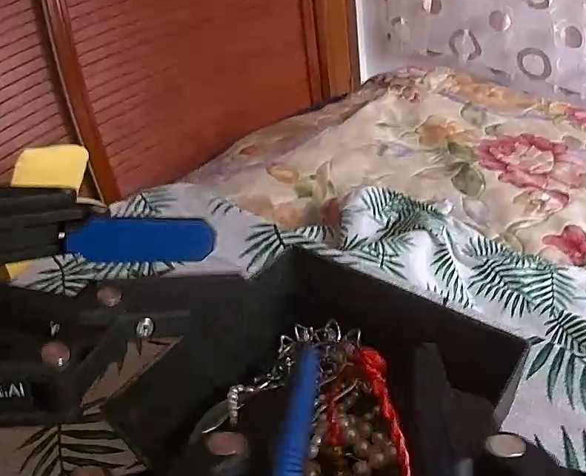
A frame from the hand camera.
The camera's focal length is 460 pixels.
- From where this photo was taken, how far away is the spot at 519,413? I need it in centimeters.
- 18.7 cm.
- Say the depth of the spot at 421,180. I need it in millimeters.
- 869 mm.
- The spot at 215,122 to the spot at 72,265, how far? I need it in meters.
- 0.786 m.
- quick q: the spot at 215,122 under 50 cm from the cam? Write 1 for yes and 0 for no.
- 0
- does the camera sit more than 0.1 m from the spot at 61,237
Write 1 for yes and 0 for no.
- 1
